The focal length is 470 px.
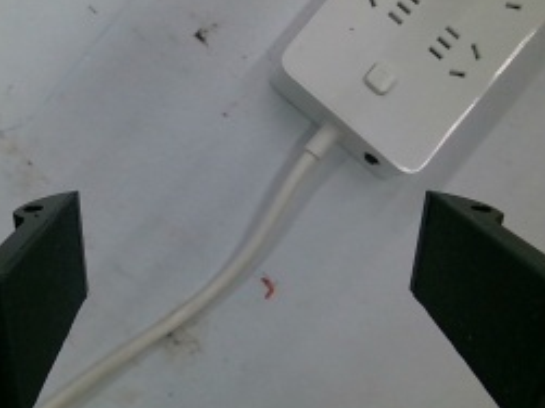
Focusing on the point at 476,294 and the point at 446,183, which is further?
the point at 446,183

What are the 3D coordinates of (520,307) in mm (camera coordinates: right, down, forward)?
(40, 17, 83)

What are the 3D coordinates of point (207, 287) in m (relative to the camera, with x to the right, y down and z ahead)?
(-0.034, 0.043, 0.238)

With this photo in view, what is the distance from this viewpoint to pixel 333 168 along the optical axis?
252 millimetres

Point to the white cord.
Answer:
(226, 283)

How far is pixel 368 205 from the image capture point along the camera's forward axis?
0.835 ft

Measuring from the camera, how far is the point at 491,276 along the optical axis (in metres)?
0.091

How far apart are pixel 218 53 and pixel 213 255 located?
10.5 cm

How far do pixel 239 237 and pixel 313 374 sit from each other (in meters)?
0.081

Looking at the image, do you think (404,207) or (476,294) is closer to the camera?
(476,294)

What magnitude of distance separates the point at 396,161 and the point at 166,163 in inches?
4.39

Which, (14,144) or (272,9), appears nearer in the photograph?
(14,144)

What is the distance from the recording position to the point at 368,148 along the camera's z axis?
232 mm

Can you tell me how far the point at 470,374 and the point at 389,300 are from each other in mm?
58

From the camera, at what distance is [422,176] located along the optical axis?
0.260 meters

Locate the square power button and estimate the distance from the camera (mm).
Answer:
[381, 77], 228 mm

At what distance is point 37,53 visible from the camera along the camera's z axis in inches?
9.02

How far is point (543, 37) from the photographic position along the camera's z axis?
27.4cm

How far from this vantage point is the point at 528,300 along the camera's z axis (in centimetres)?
8.1
